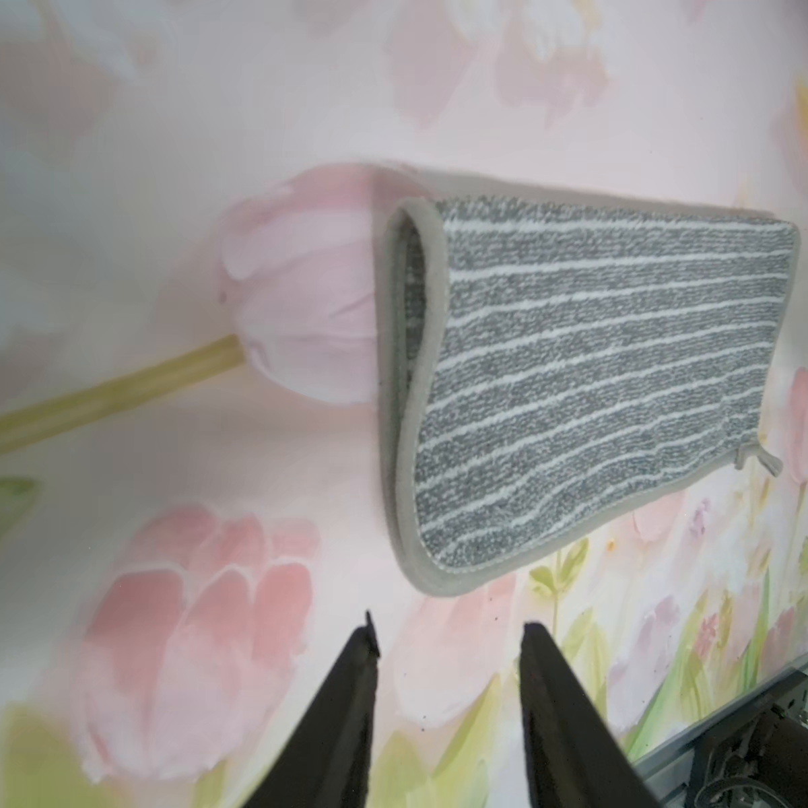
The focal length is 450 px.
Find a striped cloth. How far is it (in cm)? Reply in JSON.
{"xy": [576, 332], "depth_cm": 17.6}
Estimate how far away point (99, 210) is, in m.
0.098
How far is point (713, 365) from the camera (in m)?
0.245
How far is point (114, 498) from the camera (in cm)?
10.7
